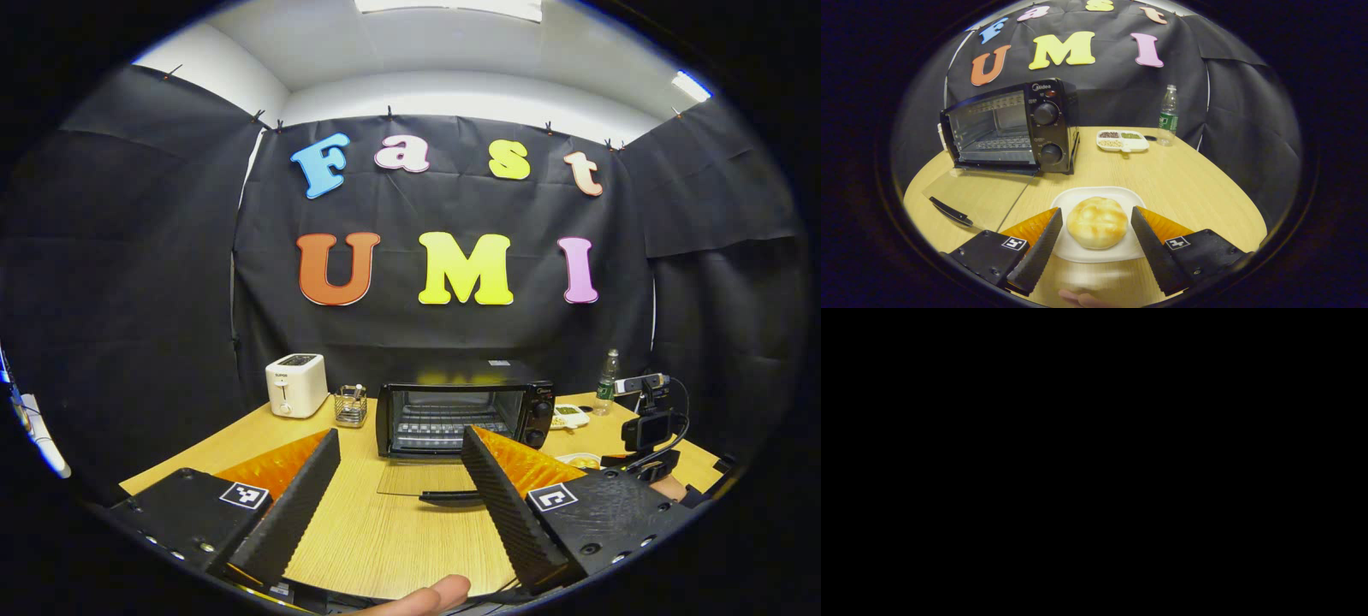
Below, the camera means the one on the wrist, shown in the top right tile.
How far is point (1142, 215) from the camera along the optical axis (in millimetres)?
118

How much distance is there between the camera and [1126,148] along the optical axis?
1.170ft

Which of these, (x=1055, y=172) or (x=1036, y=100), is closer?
(x=1036, y=100)

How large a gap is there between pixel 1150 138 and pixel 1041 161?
1.254 ft

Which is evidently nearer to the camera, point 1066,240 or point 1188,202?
point 1066,240

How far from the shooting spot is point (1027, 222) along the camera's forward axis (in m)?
0.10

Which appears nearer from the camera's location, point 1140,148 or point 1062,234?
point 1062,234

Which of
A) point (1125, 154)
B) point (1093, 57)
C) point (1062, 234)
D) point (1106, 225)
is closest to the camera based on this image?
point (1106, 225)

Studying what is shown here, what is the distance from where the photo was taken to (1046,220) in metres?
0.11

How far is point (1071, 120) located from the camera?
0.27m

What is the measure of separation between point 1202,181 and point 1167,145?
202mm

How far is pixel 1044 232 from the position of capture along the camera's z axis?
0.298 ft

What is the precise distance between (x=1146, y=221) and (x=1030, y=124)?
0.735ft

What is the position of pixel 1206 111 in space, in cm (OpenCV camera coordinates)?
(74.0, -34.8, 63.3)

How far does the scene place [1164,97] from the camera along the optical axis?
14.11 inches

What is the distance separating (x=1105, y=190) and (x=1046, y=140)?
14.2 cm

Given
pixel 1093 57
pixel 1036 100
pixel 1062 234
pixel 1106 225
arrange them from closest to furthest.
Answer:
1. pixel 1106 225
2. pixel 1062 234
3. pixel 1036 100
4. pixel 1093 57

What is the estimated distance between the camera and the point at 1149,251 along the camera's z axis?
0.251 ft

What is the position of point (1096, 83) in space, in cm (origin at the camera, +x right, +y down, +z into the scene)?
(0.0, -41.3, 58.3)

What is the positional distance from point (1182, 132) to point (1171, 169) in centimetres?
59.4

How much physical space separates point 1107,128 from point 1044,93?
40.9 centimetres

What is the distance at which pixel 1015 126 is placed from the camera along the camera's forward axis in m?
0.38

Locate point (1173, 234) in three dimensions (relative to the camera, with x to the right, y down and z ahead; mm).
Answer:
(61, 69, 77)
